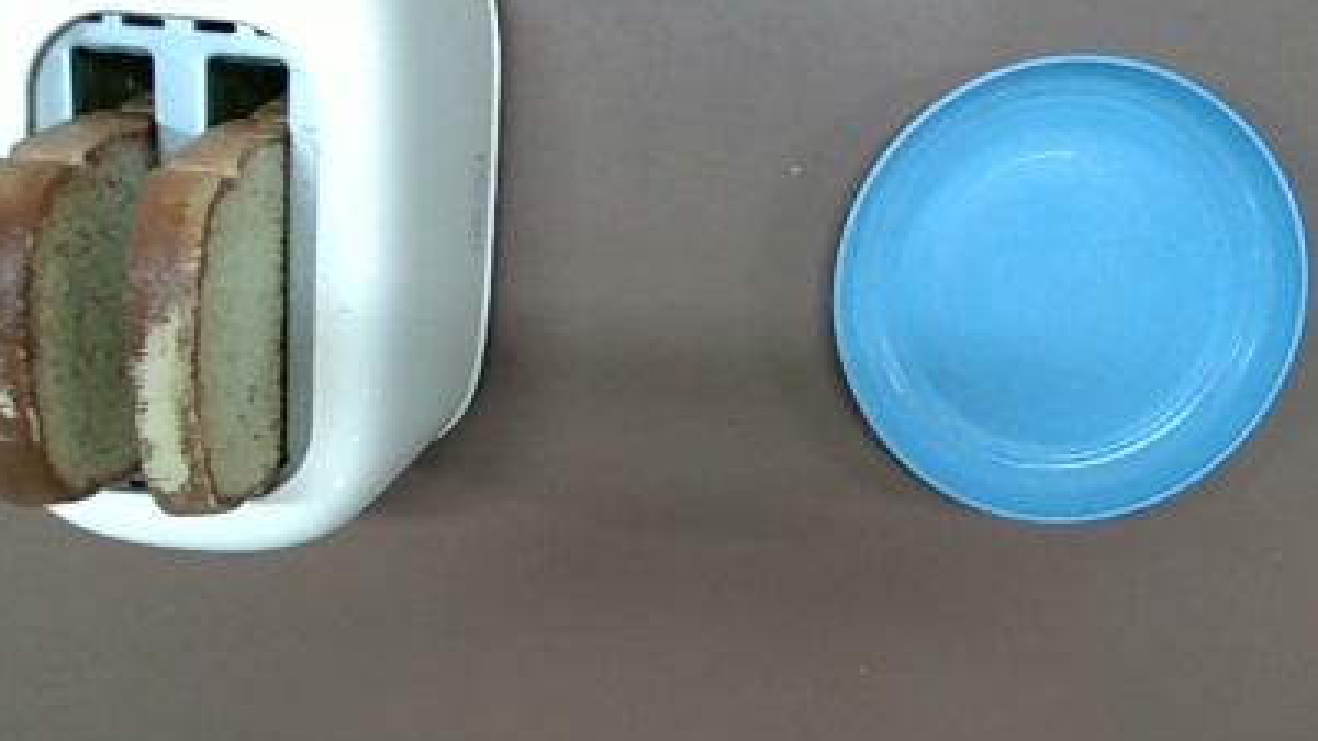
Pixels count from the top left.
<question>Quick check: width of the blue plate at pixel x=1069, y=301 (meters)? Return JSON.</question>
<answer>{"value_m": 0.197}</answer>
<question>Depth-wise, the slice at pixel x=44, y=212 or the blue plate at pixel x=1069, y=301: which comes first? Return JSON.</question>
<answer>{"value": "slice"}</answer>
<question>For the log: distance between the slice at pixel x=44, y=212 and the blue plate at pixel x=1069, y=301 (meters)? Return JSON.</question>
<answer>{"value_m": 0.393}</answer>
